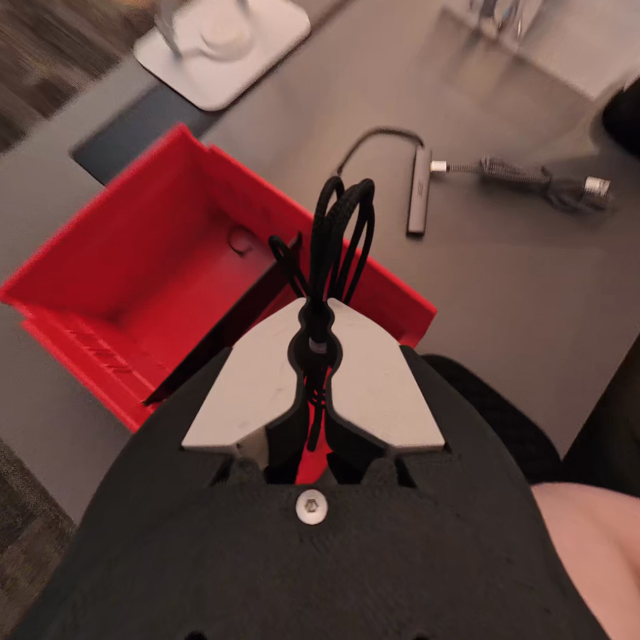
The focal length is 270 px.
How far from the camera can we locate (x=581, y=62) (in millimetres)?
388

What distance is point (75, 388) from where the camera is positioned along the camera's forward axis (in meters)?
0.296

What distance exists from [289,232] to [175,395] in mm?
217

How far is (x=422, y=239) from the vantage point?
0.335 metres

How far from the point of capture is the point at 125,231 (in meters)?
0.259

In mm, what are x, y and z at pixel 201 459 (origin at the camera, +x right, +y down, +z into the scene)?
(-27, 32, 62)

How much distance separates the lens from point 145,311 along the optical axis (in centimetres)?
31.0

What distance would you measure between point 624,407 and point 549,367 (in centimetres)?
16.0

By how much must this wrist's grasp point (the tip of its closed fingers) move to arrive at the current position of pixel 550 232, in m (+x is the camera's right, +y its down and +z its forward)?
(0.290, -0.100, 0.193)

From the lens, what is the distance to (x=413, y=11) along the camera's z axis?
41.3 centimetres

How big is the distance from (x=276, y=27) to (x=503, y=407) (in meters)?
0.598

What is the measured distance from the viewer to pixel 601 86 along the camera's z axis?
0.381m

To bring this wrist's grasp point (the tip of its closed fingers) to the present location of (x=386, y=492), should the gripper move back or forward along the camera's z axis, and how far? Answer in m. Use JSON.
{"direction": "back", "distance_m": 0.092}

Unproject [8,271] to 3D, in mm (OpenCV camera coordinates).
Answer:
(-377, -59, 324)

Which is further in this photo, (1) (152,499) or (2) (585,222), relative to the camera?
(2) (585,222)

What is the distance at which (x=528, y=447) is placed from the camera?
0.267 m

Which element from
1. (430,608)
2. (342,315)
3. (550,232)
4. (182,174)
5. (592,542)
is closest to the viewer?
(430,608)

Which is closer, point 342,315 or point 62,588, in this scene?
point 62,588

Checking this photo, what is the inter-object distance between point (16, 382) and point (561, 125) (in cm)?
75.2

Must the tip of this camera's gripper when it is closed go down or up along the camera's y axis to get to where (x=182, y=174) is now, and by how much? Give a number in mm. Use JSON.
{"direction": "up", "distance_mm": 137}

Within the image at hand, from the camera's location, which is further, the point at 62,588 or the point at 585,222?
the point at 585,222

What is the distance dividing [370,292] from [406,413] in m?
0.188

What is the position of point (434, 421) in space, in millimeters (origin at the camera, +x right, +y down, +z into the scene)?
(30, 26, 70)

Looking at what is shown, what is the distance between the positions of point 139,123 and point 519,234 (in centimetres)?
52.6

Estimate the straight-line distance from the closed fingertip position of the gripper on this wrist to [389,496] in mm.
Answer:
103

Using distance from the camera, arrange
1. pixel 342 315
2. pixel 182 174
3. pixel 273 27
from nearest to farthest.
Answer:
pixel 342 315 < pixel 182 174 < pixel 273 27

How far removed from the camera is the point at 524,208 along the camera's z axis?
344 millimetres
